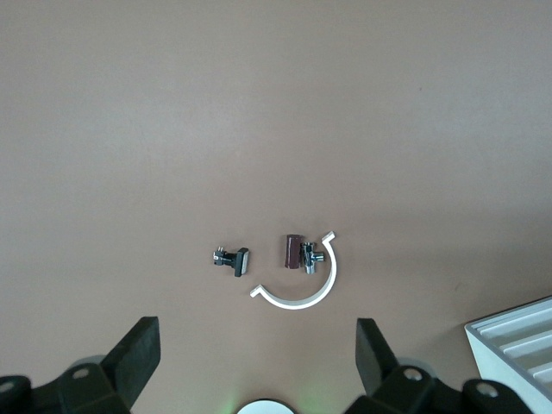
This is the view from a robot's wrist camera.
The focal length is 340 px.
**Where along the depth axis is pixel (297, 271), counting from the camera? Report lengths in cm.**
65.4

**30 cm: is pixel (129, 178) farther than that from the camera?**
yep

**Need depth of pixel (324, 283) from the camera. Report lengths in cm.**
65.5

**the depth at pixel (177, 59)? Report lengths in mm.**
603

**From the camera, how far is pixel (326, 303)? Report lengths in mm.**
661

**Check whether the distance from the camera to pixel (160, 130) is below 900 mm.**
yep

